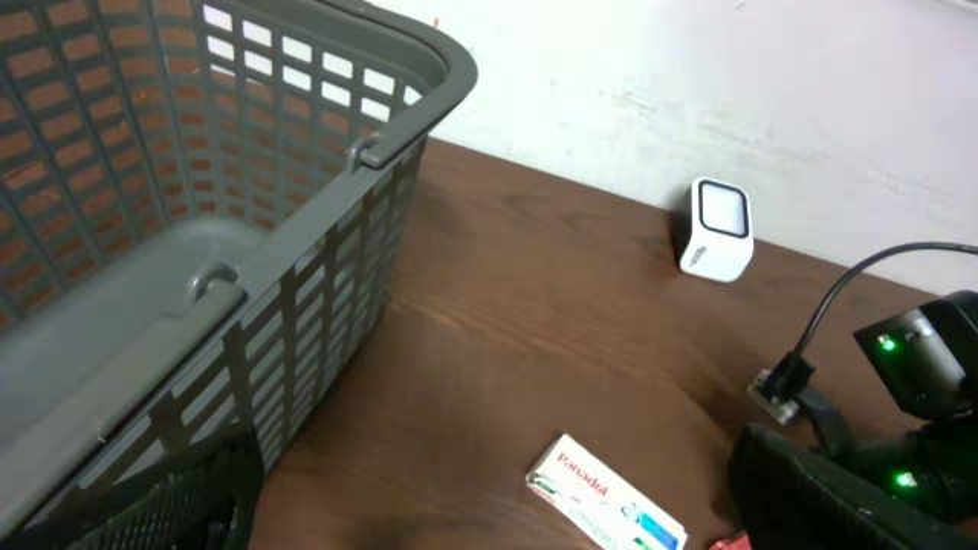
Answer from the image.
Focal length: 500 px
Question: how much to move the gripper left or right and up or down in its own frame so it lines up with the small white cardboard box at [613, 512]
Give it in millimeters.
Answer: Right 97 millimeters; down 272 millimeters

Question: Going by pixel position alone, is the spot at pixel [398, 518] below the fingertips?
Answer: Yes

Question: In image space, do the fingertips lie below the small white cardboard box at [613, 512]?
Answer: No

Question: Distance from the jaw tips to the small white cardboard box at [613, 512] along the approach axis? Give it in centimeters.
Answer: 20 centimeters

